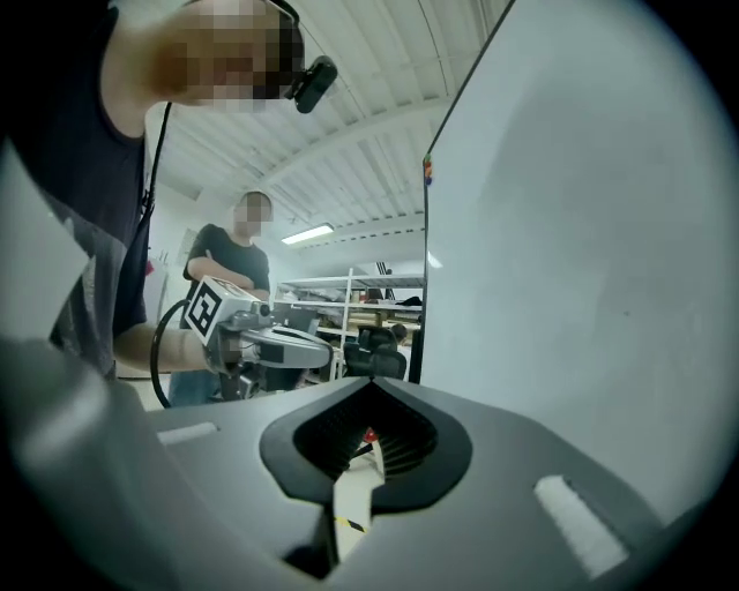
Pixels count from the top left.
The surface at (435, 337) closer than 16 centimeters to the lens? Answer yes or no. no
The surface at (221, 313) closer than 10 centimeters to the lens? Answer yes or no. no
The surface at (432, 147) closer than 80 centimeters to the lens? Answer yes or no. yes
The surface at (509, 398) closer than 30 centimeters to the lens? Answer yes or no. yes
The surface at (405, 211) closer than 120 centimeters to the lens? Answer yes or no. no
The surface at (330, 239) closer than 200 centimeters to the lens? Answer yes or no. no
